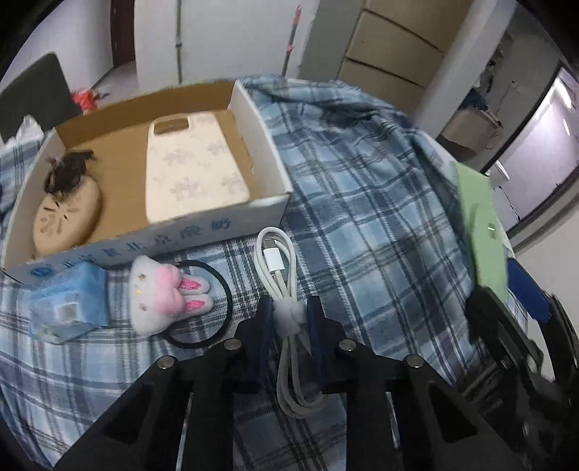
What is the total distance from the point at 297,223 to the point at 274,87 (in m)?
0.204

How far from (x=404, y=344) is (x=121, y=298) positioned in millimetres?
201

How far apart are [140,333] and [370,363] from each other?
0.379ft

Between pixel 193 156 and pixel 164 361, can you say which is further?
pixel 193 156

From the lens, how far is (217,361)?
6.9cm

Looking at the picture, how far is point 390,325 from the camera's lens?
144 millimetres

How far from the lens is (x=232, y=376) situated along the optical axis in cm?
6.7

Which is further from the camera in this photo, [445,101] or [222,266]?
[445,101]

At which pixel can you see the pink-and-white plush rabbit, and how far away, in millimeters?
[163, 294], 101 millimeters

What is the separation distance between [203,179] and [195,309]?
0.086 metres

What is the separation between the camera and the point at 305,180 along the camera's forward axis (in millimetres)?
194

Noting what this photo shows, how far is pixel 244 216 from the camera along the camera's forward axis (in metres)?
0.129

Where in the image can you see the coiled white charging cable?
[279, 268]

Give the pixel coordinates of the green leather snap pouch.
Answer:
(481,232)

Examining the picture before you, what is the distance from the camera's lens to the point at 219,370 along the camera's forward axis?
0.064m

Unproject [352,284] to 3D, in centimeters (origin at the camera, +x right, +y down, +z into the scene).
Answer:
(4.6, 2.9, 15.6)

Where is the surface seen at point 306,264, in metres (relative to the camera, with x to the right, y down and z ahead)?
(0.012, 0.014, 0.157)

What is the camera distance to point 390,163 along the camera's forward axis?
8.39 inches

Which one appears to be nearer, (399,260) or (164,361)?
(164,361)

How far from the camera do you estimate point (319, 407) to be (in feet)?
0.337
